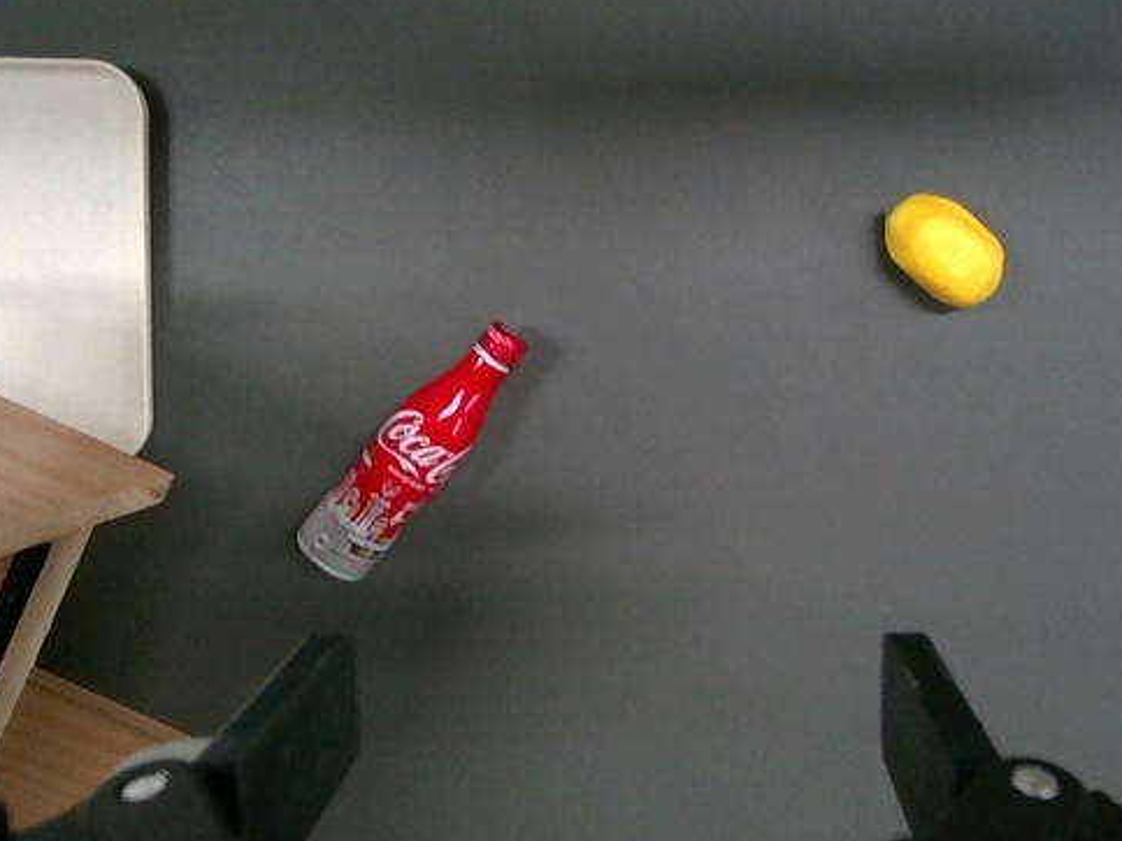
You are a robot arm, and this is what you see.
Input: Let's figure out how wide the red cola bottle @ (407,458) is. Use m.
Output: Approximately 0.054 m.
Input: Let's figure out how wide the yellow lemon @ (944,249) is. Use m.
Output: Approximately 0.057 m.
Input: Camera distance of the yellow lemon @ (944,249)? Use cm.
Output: 55.1 cm.
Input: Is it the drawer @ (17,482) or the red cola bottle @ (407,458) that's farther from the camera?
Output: The farther one is the red cola bottle.
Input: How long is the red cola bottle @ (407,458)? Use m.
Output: Around 0.192 m long.
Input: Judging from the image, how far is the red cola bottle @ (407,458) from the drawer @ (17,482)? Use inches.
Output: Around 8.6 in.
